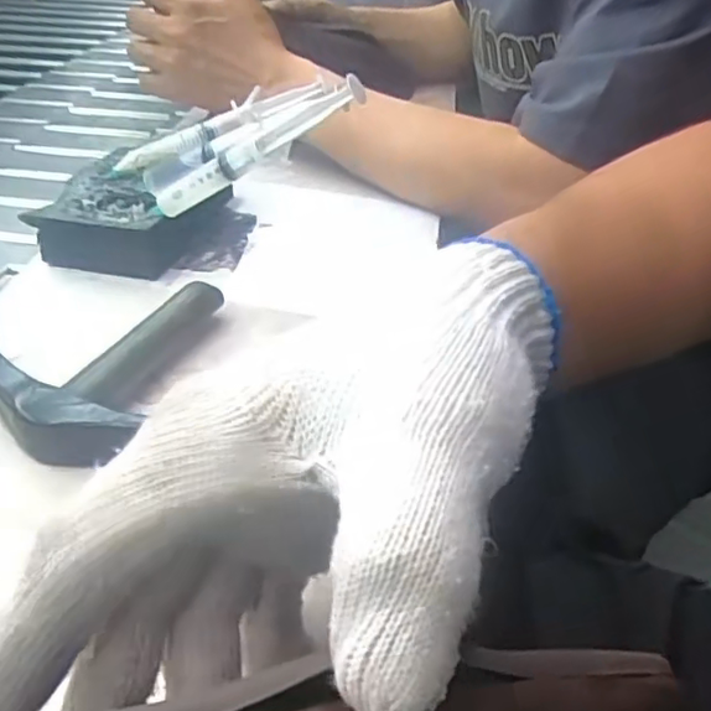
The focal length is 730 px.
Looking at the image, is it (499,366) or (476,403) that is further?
(499,366)

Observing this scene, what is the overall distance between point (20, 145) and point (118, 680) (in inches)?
28.78

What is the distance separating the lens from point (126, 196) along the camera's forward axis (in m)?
0.471

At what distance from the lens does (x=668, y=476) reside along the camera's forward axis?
0.703 metres

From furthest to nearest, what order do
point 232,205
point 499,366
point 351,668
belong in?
point 232,205 → point 499,366 → point 351,668

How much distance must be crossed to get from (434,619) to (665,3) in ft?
1.445

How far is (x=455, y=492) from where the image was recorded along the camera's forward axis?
0.478 feet

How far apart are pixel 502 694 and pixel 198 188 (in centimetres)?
33.9

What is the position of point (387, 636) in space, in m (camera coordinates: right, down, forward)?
(0.006, 0.053, 0.137)

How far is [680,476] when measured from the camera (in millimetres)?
707

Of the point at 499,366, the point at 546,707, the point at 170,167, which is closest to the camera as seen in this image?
the point at 546,707

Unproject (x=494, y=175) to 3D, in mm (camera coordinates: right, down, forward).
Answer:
(97, -125, 510)

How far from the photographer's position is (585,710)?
16.4cm

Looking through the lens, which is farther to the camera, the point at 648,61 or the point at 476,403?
the point at 648,61

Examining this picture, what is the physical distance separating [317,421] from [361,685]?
2.27 inches

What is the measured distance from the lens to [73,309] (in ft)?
1.497

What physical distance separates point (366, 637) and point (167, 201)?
0.348 m

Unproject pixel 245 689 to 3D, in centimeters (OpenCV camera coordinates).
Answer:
(-2.2, 6.8, 14.9)

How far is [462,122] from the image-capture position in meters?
0.527

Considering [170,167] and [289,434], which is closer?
[289,434]

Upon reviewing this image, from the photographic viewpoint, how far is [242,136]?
43.8 centimetres

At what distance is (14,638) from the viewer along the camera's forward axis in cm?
17.6

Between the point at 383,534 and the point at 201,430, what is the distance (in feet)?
0.189
